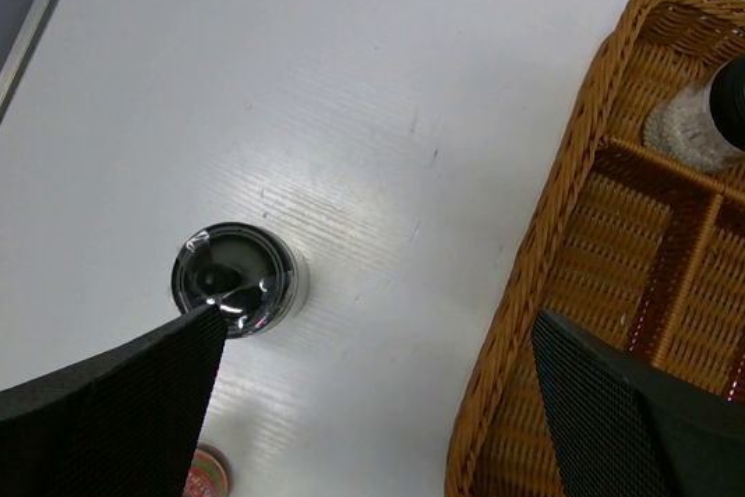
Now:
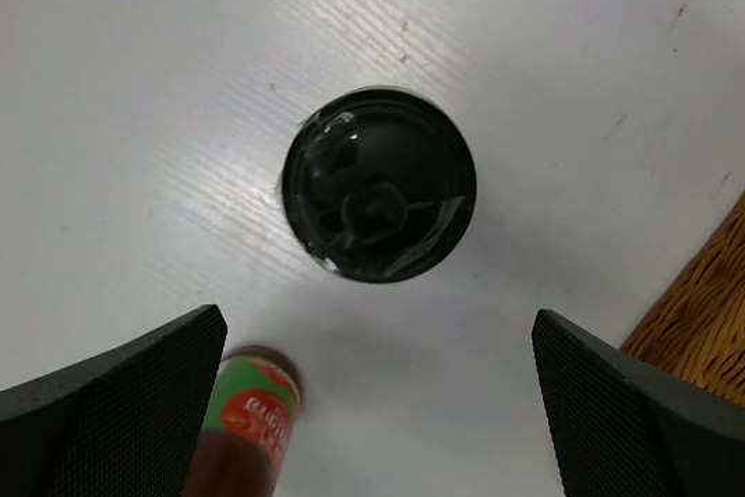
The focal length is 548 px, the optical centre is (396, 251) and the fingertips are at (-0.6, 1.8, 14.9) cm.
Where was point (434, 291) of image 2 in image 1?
[315, 371]
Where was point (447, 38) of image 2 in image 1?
[289, 196]
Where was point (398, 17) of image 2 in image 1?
[256, 190]
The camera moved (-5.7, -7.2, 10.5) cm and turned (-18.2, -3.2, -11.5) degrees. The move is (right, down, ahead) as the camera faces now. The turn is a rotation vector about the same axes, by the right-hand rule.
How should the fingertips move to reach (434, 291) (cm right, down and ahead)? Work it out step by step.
Same point in image 1: (315, 371)
Lens distortion: small
Without the rotation = (315, 371) rotated by (18.2, 3.2, 11.5) degrees = (343, 181)
Parallax in y = 181 − 291 = -110 px
Pixels from centre = 181 − 251 = -70 px
Depth = (focal length × move down − pixels from centre × move ahead) ÷ parallax = (548 × (-7.2) − (-70) × 10.5) ÷ (-110) = (-3945.6 − (-735)) ÷ (-110) = -3210.6 ÷ (-110) = 29.2 cm
Right of the camera = (x − centre x) × depth ÷ focal length = (434 − 396) × 29.2 ÷ 548 = 2.0 cm
Down from the camera = (y − centre y) × depth ÷ focal length = (291 − 251) × 29.2 ÷ 548 = 2.1 cm
From the fingertips = (right, down, depth) − fingertips = (2.0, 2.1, 29.2) − (-0.6, 1.8, 14.9) = (2.6, 0.3, 14.3) cm
Between the fingers? no
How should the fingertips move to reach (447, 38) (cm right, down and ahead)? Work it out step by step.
Same point in image 1: (289, 196)
Lens distortion: small
Without the rotation = (289, 196) rotated by (18.2, 3.2, 11.5) degrees = (345, -9)
Parallax in x = 345 − 447 = -102 px
Pixels from centre = 345 − 396 = -51 px
Depth = (focal length × move right − pixels from centre × move ahead) ÷ parallax = (548 × (-5.7) − (-51) × 10.5) ÷ (-102) = (-3123.6 − (-535.5)) ÷ (-102) = -2588.1 ÷ (-102) = 25.4 cm
Right of the camera = (x − centre x) × depth ÷ focal length = (447 − 396) × 25.4 ÷ 548 = 2.4 cm
Down from the camera = (y − centre y) × depth ÷ focal length = (38 − 251) × 25.4 ÷ 548 = -9.9 cm
From the fingertips = (right, down, depth) − fingertips = (2.4, -9.9, 25.4) − (-0.6, 1.8, 14.9) = (3.0, -11.7, 10.5) cm
Between the fingers? no
